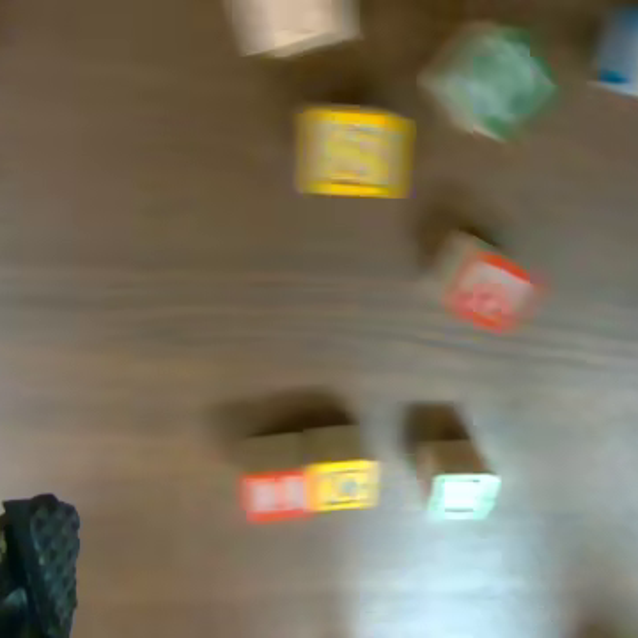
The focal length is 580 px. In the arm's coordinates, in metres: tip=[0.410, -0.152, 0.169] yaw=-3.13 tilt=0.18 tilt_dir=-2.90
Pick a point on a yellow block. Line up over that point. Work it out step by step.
Yellow block: at (346, 479)
Going straight down, the gripper lands at: (287, 234)
Error right in the picture ≈ 0.023 m
Error up in the picture ≈ -0.117 m
Picture right, in the arm's axes = (cos(yaw), sin(yaw)) = (cos(-3.13), sin(-3.13)) = (-1.000, -0.012)
Picture up, in the arm's axes = (-sin(yaw), cos(yaw)) = (0.012, -1.000)
Move = error right × picture right + error up × picture up = 0.023 × (-1.000, -0.012) + (-0.117) × (0.012, -1.000) = (-0.024, 0.117) m
New position = tip + move = (0.410, -0.152) + (-0.024, 0.117) = (0.386, -0.035) m
Length of the move = √((-0.024)² + 0.117²) = 0.119 m
Lined up before moving (within 0.02 m)? 0.119 ≥ 0.02, so no
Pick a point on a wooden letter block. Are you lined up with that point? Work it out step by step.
Wooden letter block: at (459, 481)
Going straight down, the gripper lands at: (287, 234)
Error right in the picture ≈ 0.082 m
Error up in the picture ≈ -0.124 m
Picture right, in the arm's axes = (cos(yaw), sin(yaw)) = (cos(-3.13), sin(-3.13)) = (-1.000, -0.012)
Picture up, in the arm's axes = (-sin(yaw), cos(yaw)) = (0.012, -1.000)
Move = error right × picture right + error up × picture up = 0.082 × (-1.000, -0.012) + (-0.124) × (0.012, -1.000) = (-0.083, 0.123) m
New position = tip + move = (0.410, -0.152) + (-0.083, 0.123) = (0.327, -0.029) m
Length of the move = √((-0.083)² + 0.123²) = 0.148 m
Lined up (within 0.02 m)? 0.148 ≥ 0.02, so no
